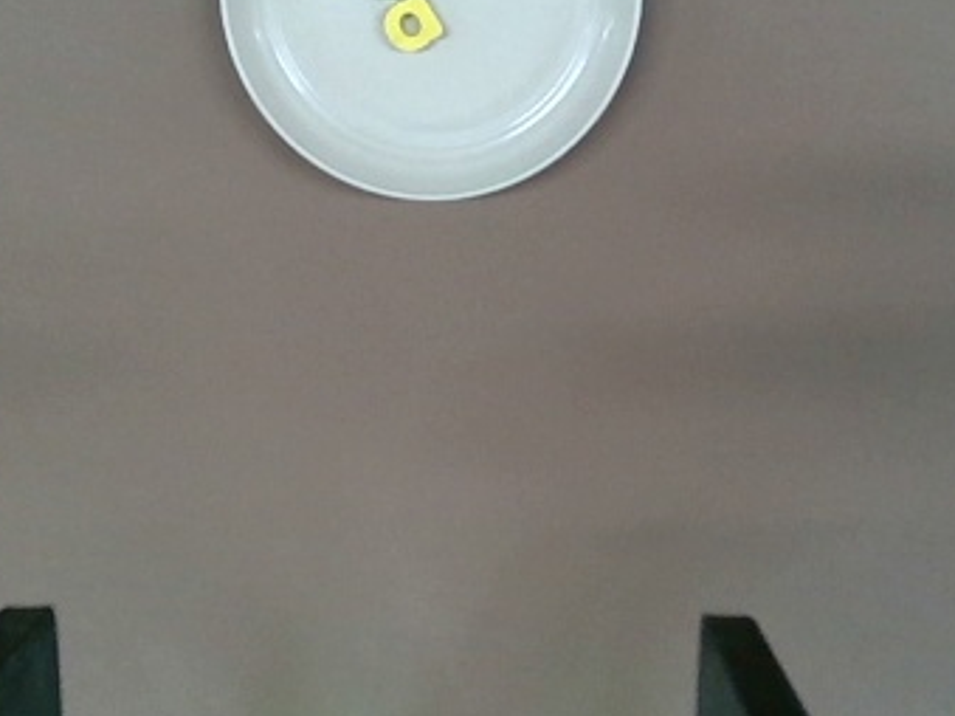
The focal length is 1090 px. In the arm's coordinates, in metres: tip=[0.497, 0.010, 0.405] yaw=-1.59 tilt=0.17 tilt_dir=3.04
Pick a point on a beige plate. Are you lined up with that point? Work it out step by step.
Beige plate: pixel (483, 111)
Going straight down, the gripper lands at: (441, 138)
Gap right in the picture ≈ 0.022 m
Gap up in the picture ≈ 0.013 m
Picture right, in the arm's axes = (cos(yaw), sin(yaw)) = (cos(-1.59), sin(-1.59)) = (-0.019, -1.000)
Picture up, in the arm's axes = (-sin(yaw), cos(yaw)) = (1.000, -0.019)
Move = gap right × picture right + gap up × picture up = 0.022 × (-0.019, -1.000) + 0.013 × (1.000, -0.019) = (0.013, -0.022) m
Target = tip + move = (0.497, 0.010) + (0.013, -0.022) = (0.510, -0.012) m
Distance to move = √(0.013² + (-0.022)²) = 0.026 m
Lined up (within 0.02 m)? 0.026 ≥ 0.02, so no
